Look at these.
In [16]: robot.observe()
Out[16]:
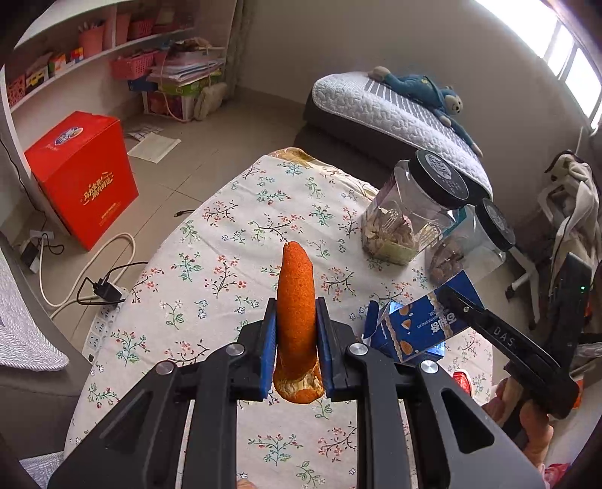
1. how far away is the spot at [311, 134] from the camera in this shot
Somewhere near 22.4 inches.
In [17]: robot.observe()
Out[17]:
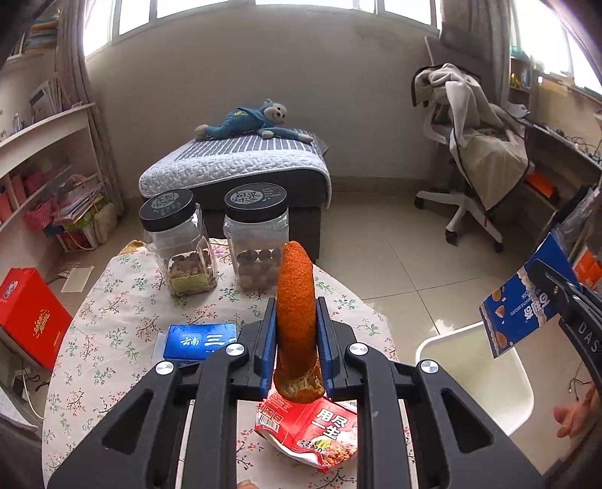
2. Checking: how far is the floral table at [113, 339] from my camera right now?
That's 11.3 inches.
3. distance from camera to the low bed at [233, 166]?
Around 22.0 inches.
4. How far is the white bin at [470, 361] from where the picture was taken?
It's about 13.5 inches away.
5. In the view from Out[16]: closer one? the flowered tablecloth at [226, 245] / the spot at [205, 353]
It's the spot at [205, 353].
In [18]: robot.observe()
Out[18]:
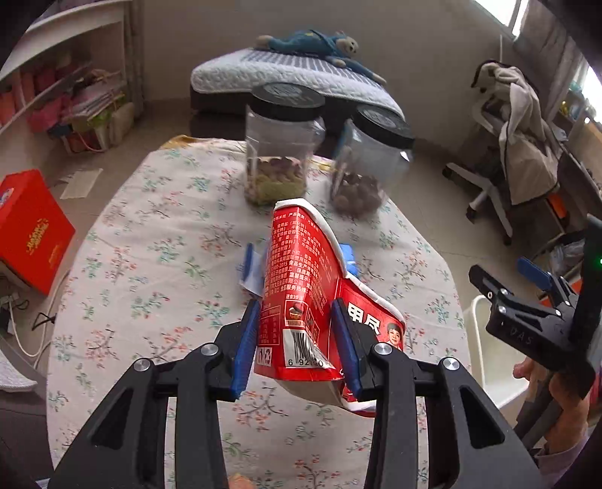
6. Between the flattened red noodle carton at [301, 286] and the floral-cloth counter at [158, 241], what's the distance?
Around 10.5 inches.
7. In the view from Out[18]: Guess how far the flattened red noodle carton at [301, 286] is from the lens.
Estimated at 3.7 inches.
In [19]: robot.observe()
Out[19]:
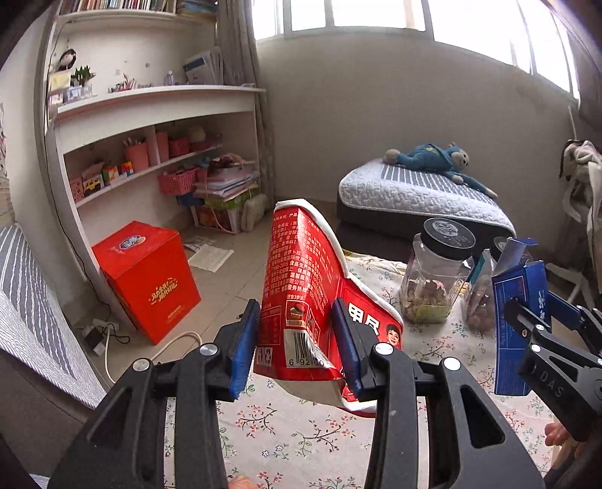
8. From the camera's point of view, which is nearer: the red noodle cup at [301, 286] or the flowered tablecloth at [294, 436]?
Closer: the red noodle cup
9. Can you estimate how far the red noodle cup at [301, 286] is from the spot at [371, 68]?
Estimated: 47.5 inches.
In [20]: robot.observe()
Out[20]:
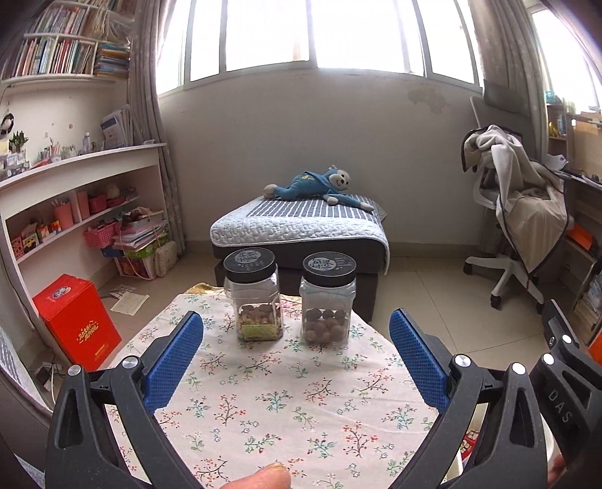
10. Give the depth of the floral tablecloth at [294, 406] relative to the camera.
11.6 inches.
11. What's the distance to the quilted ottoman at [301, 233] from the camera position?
Its depth is about 26.1 inches.
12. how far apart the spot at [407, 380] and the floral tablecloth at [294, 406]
The distance is about 7.6 inches.
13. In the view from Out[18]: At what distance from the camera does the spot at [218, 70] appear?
The depth is 16.8 inches.
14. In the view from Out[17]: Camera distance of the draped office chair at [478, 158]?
Roughly 23.7 inches.
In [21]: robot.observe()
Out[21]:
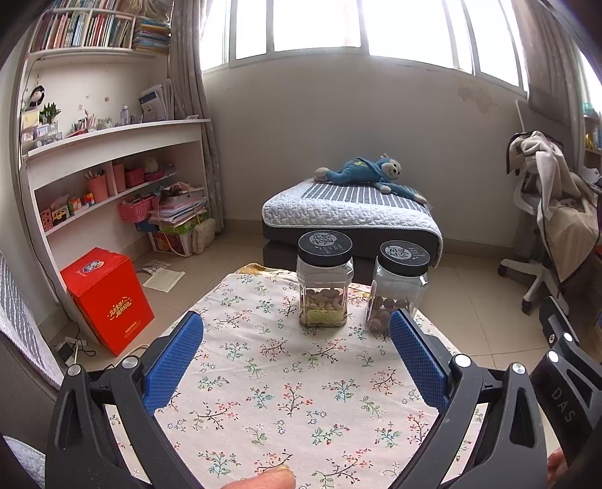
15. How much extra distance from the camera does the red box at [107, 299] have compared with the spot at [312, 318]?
Estimated 5.7 inches.
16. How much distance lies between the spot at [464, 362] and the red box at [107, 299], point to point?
roughly 33.8 inches
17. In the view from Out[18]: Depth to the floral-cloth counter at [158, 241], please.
That's 10.9 inches.
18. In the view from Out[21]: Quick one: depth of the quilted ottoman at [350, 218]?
The quilted ottoman at [350, 218] sits about 25.3 inches away.
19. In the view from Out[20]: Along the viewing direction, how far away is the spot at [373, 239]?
The camera is 24.1 inches from the spot at [373, 239].
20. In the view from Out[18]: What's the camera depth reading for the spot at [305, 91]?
Its depth is about 9.7 inches.
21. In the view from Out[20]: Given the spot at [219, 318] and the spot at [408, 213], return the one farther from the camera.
The spot at [408, 213] is further away.
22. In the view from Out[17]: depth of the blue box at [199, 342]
About 10.5 inches from the camera.
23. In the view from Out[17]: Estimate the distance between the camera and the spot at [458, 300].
The spot at [458, 300] sits about 26.0 inches away.
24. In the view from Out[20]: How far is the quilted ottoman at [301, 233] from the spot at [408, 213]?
Roughly 32.2 inches in a straight line.
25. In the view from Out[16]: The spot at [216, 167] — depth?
It's about 29.6 inches away.
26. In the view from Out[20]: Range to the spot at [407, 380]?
12.4 inches or so.
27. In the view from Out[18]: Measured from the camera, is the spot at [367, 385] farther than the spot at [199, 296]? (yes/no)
no
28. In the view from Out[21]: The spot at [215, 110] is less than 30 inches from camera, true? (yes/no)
no
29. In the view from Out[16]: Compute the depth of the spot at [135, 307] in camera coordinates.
It's roughly 8.8 inches from the lens.
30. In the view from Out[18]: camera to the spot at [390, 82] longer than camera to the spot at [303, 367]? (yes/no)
yes
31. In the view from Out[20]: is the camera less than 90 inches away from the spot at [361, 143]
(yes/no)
yes
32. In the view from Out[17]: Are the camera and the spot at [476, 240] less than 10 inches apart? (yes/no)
no
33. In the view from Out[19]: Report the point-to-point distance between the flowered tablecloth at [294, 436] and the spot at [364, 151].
About 46.4 inches apart.
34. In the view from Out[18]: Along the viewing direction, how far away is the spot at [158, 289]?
I'd estimate 9.5 inches.
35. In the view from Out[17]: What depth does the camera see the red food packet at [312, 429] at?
Around 7.4 inches.
